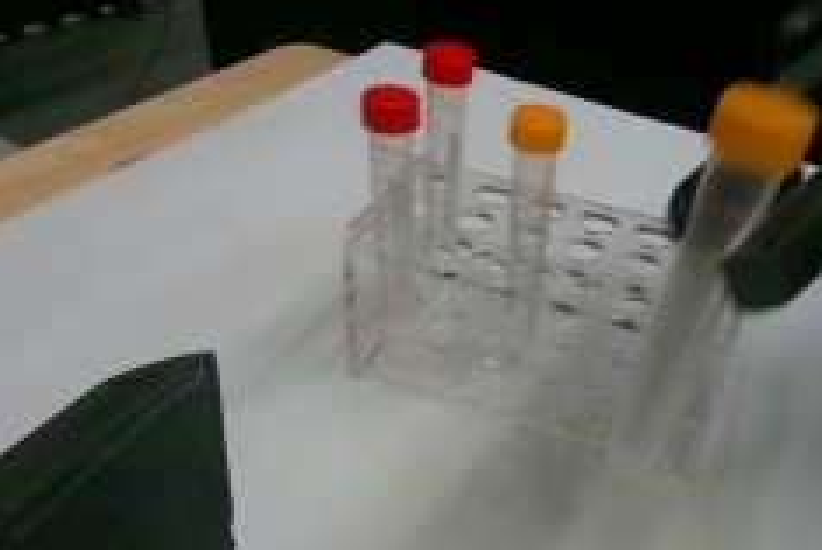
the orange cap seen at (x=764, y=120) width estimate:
2 cm.
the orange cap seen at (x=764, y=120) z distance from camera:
15 cm.
